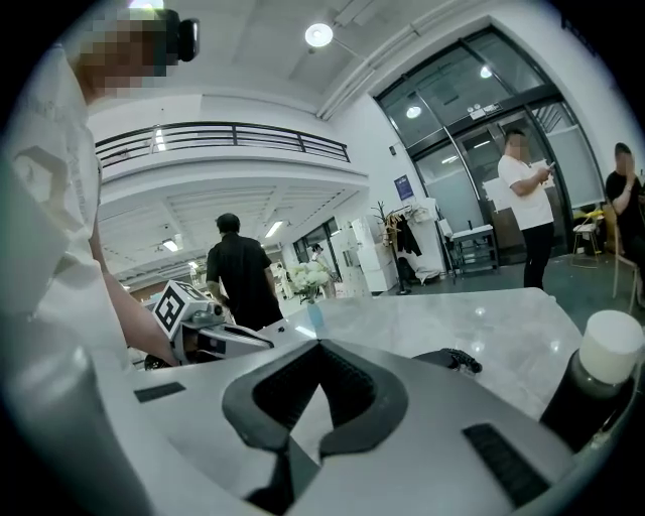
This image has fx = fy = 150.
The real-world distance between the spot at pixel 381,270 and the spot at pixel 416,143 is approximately 2.37 m.
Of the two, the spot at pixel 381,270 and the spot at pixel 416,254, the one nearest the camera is the spot at pixel 416,254.
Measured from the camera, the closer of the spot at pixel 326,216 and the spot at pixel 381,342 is the spot at pixel 381,342.
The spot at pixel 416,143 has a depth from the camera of 2.02 m.
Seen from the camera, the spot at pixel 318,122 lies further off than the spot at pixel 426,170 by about 0.55 m.
